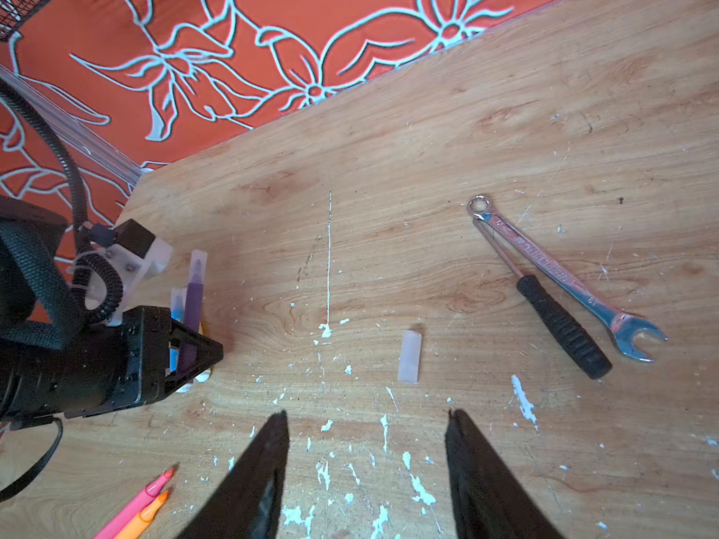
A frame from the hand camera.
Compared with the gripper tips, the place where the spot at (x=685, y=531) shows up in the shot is lower.
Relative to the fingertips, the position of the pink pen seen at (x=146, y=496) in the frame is lower.
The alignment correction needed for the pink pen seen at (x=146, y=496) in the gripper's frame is 0.208 m left and 0.248 m down.
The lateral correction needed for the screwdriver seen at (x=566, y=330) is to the right.
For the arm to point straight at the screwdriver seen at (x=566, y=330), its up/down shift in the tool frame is 0.052 m down.
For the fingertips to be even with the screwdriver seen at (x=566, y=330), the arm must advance 0.098 m.
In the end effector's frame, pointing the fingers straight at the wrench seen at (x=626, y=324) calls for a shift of 0.168 m right and 0.047 m down.
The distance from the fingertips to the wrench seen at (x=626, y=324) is 0.200 m.
